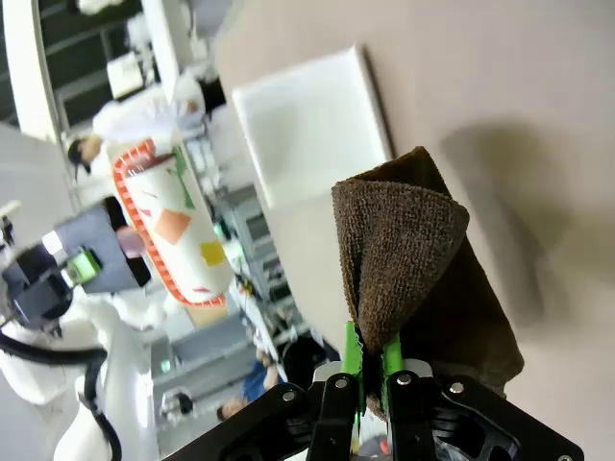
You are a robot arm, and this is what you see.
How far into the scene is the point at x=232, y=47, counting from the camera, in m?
0.510
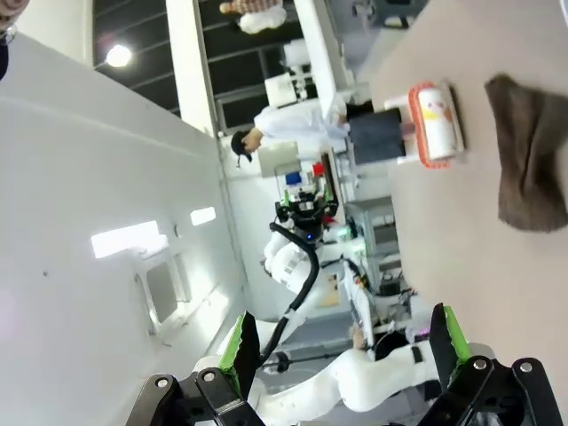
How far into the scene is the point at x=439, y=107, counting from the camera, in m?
0.415
